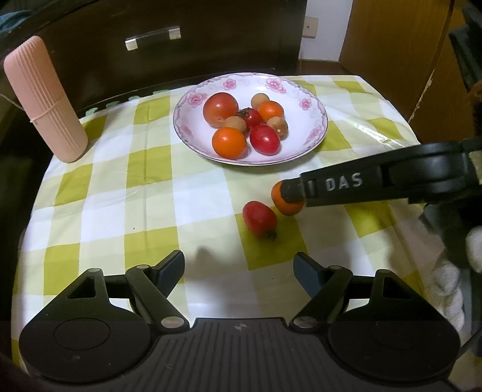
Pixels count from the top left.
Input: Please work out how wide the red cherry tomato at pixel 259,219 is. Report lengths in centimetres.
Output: 3.1
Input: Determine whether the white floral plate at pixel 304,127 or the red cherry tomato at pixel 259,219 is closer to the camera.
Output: red cherry tomato
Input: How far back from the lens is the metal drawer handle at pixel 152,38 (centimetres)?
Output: 26.8
